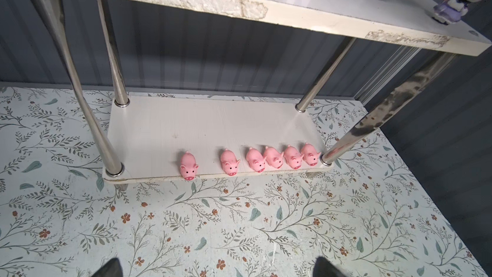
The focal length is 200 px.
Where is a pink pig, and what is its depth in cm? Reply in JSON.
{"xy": [188, 169], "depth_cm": 35.9}
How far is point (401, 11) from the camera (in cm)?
22.8
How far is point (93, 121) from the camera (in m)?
0.235
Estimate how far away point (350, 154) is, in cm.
60.3
